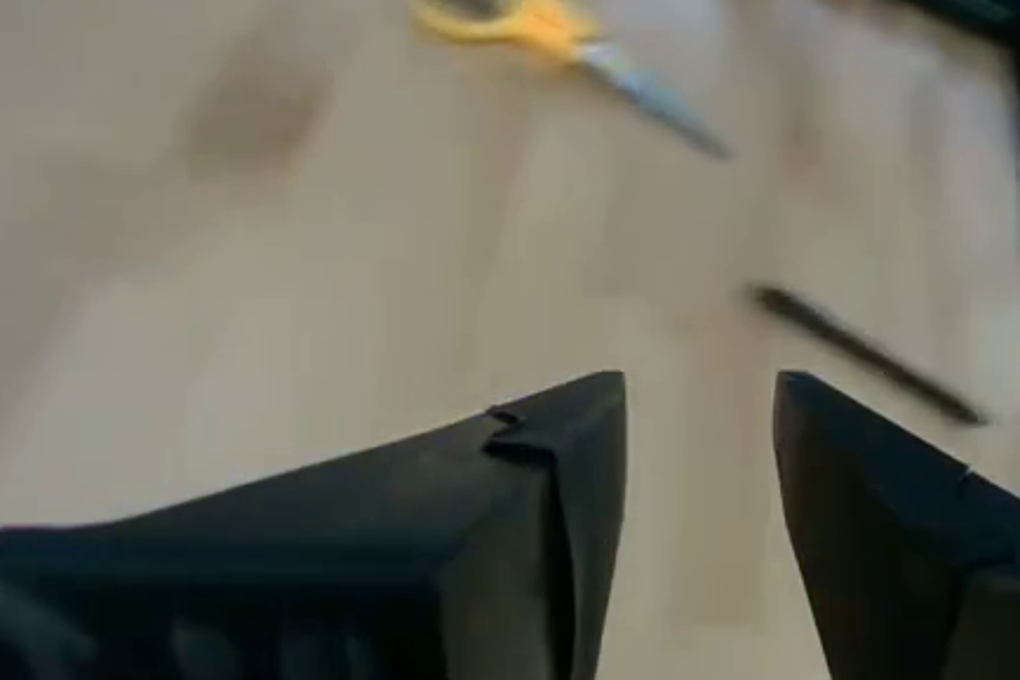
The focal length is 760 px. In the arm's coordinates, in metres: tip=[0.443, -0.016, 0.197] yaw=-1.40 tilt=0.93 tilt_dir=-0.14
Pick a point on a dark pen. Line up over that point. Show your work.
Dark pen: pixel (866, 354)
Going straight down, the gripper lands at: (427, 591)
Offset right in the picture ≈ 0.207 m
Offset up in the picture ≈ 0.122 m
Picture right, in the arm's axes = (cos(yaw), sin(yaw)) = (cos(-1.40), sin(-1.40)) = (0.170, -0.985)
Picture up, in the arm's axes = (-sin(yaw), cos(yaw)) = (0.985, 0.170)
Move = offset right · picture right + offset up · picture up = 0.207 · (0.170, -0.985) + 0.122 · (0.985, 0.170) = (0.155, -0.183) m
New position = tip + move = (0.443, -0.016) + (0.155, -0.183) = (0.598, -0.199) m
Length of the move = √(0.155² + (-0.183)²) = 0.240 m
Lined up before moving (within 0.02 m)? 0.240 ≥ 0.02, so no
